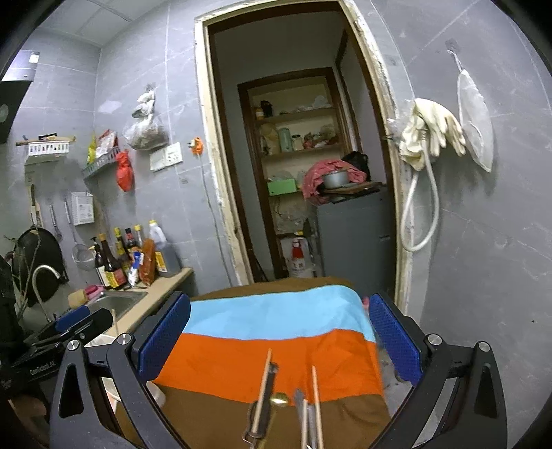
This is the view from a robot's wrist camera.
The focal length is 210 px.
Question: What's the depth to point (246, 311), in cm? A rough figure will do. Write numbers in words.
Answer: Forty-nine centimetres

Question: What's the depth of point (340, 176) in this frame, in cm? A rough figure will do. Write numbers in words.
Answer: One hundred thirty-five centimetres

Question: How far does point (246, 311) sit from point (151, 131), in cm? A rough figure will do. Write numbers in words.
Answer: Seventy-six centimetres

